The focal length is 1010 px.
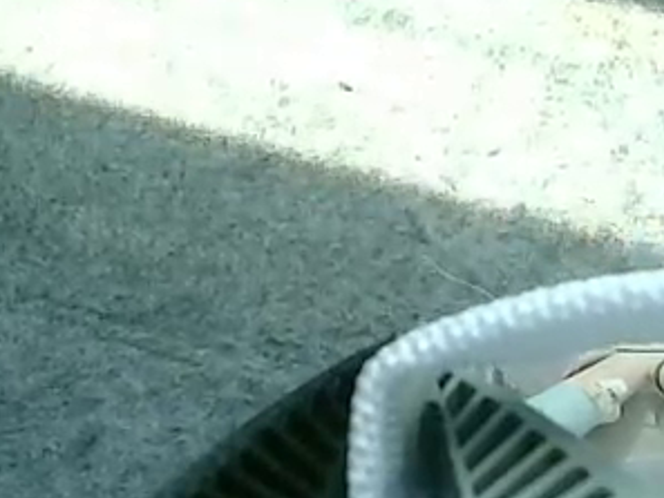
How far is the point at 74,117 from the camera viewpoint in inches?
11.92

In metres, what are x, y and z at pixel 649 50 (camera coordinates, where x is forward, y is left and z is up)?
(0.298, -0.096, 0.061)

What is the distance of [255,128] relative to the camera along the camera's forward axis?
29.9cm

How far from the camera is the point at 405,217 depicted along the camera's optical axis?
29.1cm

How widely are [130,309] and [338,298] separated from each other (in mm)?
58

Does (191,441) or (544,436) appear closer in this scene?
(544,436)

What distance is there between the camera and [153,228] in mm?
294

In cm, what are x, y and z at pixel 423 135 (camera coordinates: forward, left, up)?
(29.6, -2.7, 3.4)

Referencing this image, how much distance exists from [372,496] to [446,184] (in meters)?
0.19

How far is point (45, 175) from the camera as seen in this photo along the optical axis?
299 mm

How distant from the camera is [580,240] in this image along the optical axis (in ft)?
0.94

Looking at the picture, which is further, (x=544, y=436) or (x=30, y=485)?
(x=30, y=485)

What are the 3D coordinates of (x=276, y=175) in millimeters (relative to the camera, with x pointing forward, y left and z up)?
(296, 16, 21)

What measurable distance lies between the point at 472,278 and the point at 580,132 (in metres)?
0.06

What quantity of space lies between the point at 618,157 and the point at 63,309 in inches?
6.45

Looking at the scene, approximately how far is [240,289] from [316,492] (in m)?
0.18

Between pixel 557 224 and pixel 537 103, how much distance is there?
38mm

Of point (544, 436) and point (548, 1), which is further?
point (548, 1)

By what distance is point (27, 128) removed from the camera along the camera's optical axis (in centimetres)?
30.3

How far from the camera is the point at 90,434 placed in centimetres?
28.1

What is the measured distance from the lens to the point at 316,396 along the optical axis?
123 mm
